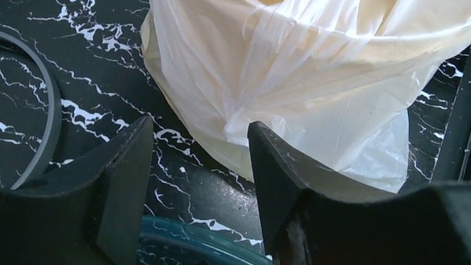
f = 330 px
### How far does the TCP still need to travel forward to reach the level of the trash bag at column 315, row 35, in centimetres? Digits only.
4.2

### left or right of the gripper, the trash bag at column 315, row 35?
right

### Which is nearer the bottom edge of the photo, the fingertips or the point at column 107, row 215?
the point at column 107, row 215

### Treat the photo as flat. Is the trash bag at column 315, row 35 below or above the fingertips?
above

